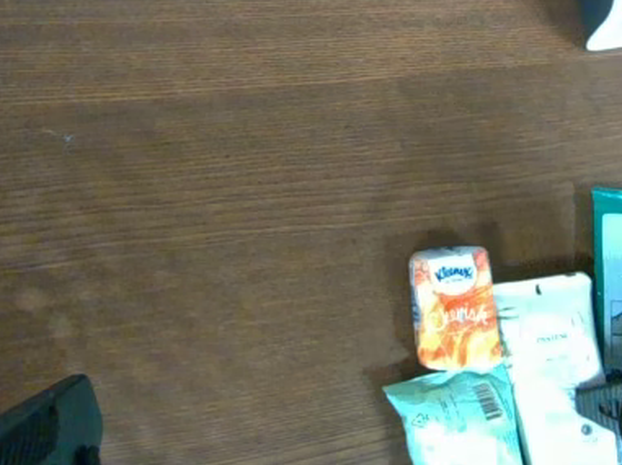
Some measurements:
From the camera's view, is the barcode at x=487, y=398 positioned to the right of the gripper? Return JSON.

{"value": true}

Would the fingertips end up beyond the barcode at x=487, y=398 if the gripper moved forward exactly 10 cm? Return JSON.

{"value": false}

